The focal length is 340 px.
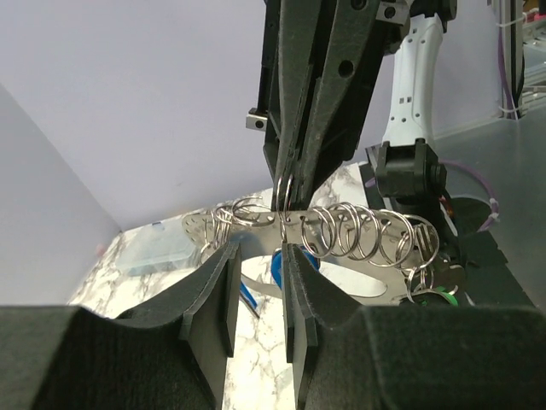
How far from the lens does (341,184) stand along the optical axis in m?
0.73

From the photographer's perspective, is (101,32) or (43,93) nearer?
(101,32)

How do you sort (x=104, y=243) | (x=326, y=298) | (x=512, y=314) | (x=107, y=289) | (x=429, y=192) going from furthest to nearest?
1. (x=104, y=243)
2. (x=107, y=289)
3. (x=429, y=192)
4. (x=326, y=298)
5. (x=512, y=314)

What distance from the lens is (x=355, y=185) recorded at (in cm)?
70.7

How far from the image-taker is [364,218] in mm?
151

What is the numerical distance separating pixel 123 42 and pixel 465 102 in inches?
28.80

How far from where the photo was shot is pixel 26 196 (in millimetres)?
751

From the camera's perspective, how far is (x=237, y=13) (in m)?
0.64

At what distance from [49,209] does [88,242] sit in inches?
5.15

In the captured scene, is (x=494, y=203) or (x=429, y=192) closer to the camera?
(x=429, y=192)

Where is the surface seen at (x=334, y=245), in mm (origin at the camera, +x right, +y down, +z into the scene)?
(27, 17, 155)

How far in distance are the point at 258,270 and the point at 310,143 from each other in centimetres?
46.5

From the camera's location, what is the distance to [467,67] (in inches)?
25.94

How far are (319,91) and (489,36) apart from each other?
0.65 meters

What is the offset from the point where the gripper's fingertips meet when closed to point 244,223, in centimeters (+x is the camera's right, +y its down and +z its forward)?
(-0.9, -1.2, 1.6)

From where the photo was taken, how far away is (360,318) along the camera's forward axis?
3.5 cm

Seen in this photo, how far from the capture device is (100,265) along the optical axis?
86.1cm

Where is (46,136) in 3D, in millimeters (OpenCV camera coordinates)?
(-582, -185, 839)

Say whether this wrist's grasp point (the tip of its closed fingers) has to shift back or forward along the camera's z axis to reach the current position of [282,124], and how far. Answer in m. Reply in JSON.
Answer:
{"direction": "forward", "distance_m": 0.022}

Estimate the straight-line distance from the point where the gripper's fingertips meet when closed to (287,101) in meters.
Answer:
0.08

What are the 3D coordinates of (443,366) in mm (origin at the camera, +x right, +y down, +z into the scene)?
(15, 14, 30)

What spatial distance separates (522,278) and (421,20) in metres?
0.36

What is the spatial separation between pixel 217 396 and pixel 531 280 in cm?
44.4

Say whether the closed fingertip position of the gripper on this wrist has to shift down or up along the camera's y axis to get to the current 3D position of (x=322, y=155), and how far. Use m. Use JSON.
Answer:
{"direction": "up", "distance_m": 0.052}

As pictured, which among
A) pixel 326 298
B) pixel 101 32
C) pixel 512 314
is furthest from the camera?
pixel 101 32

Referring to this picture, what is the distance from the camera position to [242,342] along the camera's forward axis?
491 millimetres
